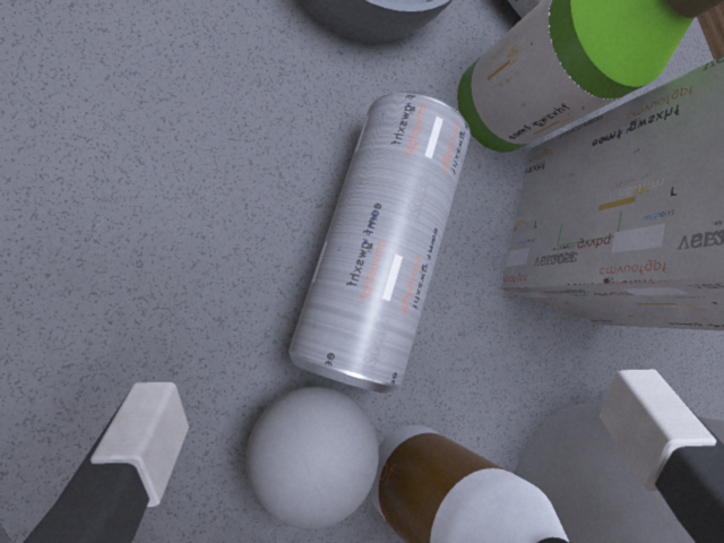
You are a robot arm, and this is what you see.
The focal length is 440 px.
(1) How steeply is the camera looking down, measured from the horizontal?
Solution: 70 deg
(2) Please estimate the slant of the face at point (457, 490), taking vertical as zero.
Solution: 1 deg
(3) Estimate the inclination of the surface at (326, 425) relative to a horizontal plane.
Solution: 37 deg
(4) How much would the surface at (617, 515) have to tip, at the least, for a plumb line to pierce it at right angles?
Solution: 86 deg
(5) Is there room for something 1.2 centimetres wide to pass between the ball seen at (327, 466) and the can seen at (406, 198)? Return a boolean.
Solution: False
